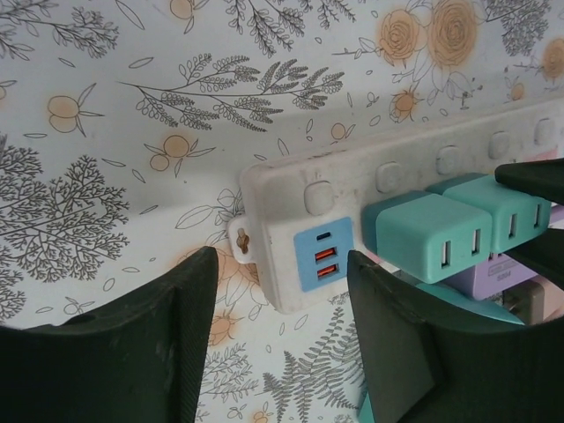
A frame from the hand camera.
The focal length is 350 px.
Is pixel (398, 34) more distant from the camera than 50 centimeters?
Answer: No
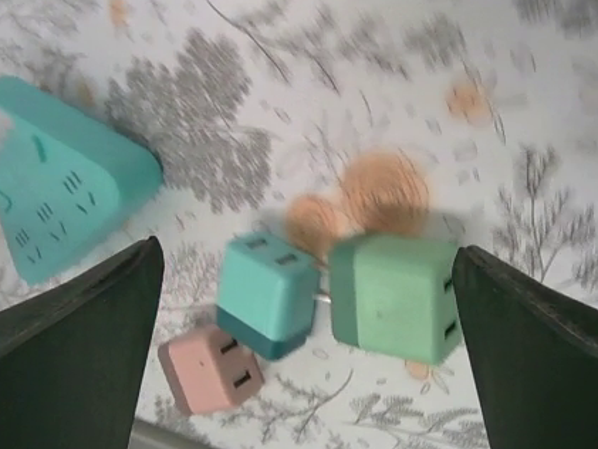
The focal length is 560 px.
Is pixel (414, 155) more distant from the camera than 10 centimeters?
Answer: Yes
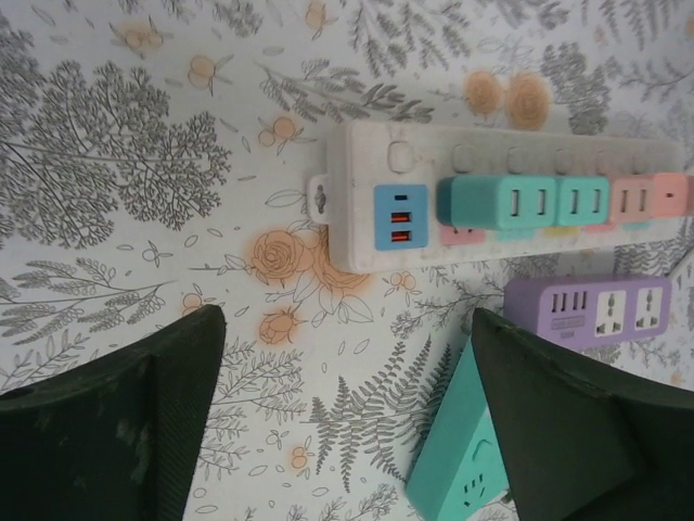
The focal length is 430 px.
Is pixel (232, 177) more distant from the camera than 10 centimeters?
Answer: Yes
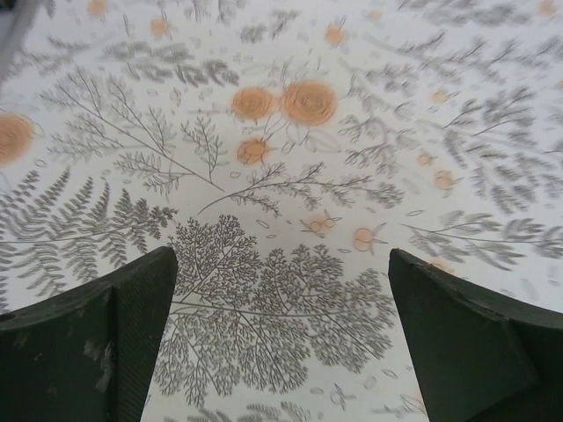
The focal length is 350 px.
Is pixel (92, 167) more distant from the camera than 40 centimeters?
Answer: No
